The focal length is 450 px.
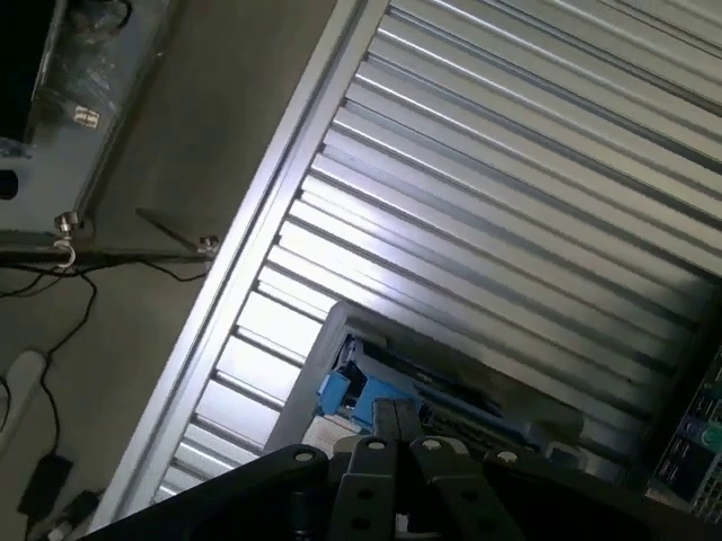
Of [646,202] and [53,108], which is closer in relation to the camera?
[646,202]

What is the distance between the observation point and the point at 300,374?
346 millimetres

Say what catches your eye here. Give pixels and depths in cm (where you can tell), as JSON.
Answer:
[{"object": "slatted aluminium table", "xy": [508, 170], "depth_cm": 34.2}, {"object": "disk", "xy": [451, 389]}, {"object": "floor", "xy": [124, 349], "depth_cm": 119.0}]

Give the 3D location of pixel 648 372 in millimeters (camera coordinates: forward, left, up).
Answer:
(344, -225, -76)

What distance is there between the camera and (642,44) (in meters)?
0.34

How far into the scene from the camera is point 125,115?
105.0 cm

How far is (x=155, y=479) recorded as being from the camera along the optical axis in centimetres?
35.3

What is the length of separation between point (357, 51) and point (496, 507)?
344mm

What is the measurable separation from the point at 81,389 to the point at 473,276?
4.073ft

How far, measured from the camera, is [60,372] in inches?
47.21

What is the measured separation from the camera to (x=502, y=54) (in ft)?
1.12

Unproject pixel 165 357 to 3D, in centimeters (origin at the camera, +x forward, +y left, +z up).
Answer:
(118.9, 52.5, -22.1)

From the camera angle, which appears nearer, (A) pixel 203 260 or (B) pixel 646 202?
(B) pixel 646 202

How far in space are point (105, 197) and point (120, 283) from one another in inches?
9.09

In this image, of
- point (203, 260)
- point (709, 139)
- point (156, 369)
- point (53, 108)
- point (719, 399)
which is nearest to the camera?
point (719, 399)

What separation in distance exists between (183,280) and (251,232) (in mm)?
911

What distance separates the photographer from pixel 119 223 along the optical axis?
1171 millimetres

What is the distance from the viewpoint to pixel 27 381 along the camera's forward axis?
1183mm
